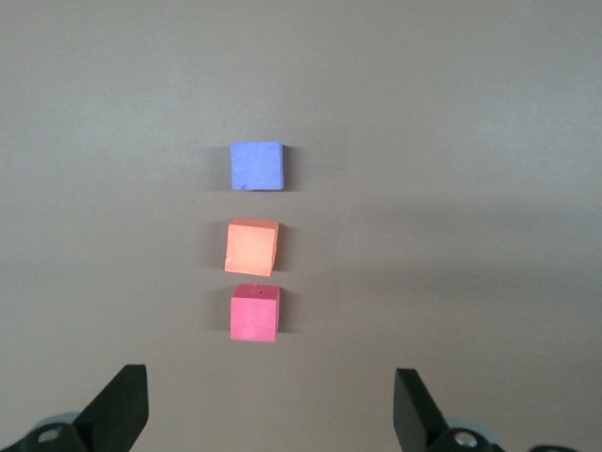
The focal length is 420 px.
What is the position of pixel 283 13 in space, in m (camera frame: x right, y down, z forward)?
(-0.024, -0.279, 0.554)

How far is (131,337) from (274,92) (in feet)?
1.363

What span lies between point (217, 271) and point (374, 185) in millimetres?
255

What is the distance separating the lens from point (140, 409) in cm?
14.4

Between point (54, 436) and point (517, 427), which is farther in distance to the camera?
point (517, 427)

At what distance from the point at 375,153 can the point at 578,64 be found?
0.288 meters

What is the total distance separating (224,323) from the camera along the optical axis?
61.8 cm

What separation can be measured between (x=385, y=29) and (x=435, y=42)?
0.222ft

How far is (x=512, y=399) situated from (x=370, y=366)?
219 mm

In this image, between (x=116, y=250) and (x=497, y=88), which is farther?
(x=116, y=250)

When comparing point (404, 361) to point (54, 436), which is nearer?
point (54, 436)

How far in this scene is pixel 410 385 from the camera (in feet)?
0.437

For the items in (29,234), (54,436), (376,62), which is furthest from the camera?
(29,234)

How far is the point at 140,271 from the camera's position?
0.610 meters

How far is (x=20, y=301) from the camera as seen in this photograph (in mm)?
622

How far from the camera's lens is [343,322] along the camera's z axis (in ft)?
2.010

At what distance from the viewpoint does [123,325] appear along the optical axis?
623 millimetres

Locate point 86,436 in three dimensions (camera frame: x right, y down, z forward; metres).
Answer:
(-0.059, 0.057, 0.112)

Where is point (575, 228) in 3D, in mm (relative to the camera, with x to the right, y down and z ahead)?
(383, 3, 584)

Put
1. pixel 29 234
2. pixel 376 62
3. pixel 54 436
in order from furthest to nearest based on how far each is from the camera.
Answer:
pixel 29 234 → pixel 376 62 → pixel 54 436

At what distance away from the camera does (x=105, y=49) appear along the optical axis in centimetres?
56.7

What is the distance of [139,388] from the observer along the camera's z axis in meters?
0.143

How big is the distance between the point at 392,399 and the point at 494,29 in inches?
21.09
